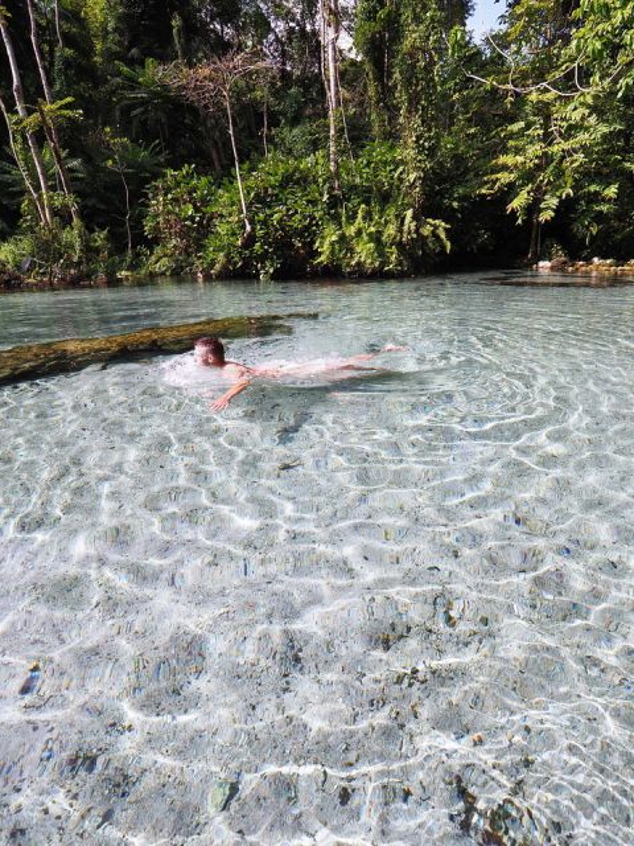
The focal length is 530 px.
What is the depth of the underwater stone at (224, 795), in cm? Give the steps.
Edges: (234, 778), (213, 812)
Actual span ≈ 11.4 cm
Apparent span = sqrt((234 - 213)^2 + (812 - 778)^2) = 40 px
Distance from the camera = focal length * actual span / apparent span = 530 * 11.4 / 40 = 151.1 cm
